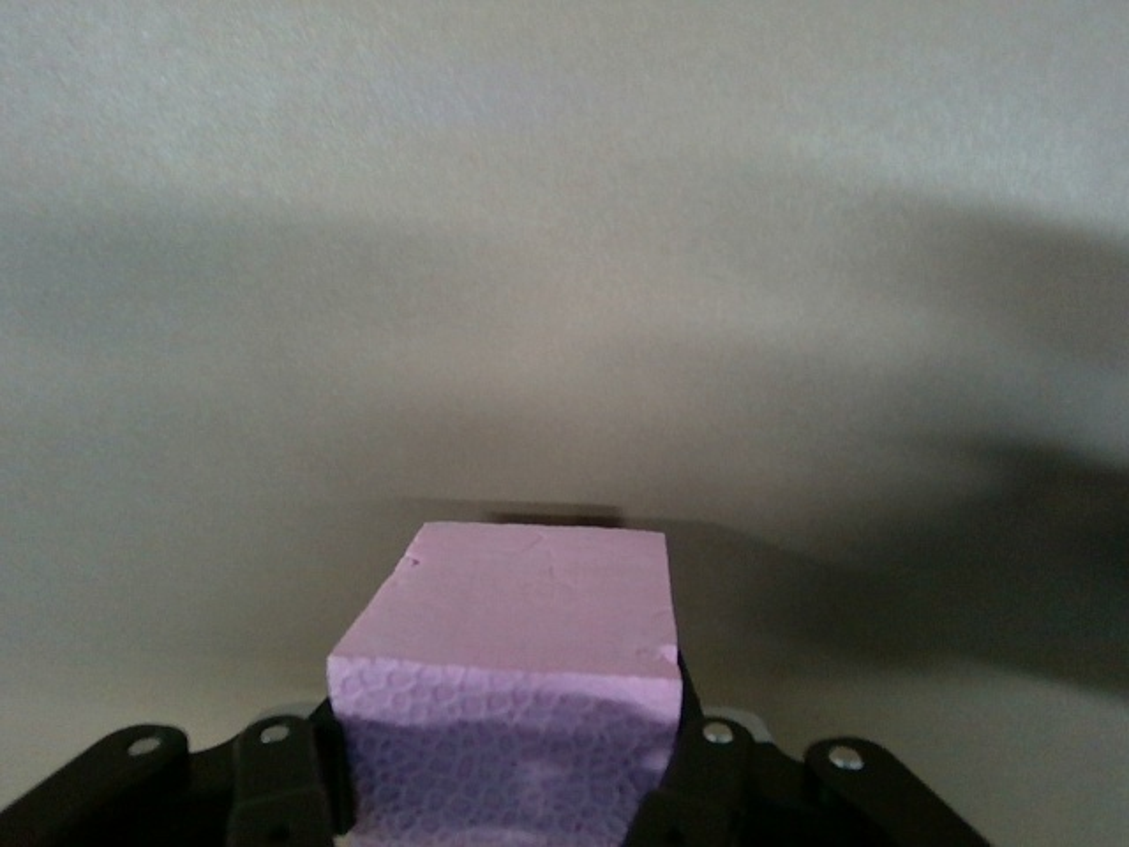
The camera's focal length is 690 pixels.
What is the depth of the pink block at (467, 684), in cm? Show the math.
Actual size ≈ 5.8 cm
Opposite edges: (330, 684), (680, 684)
Size in pixels = 680 − 330 = 350 px
Depth = focal length × actual size / size in pixels = 690 × 5.8 / 350 = 11.4 cm
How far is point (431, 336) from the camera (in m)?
0.180
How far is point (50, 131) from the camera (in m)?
0.169
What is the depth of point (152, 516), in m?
0.197
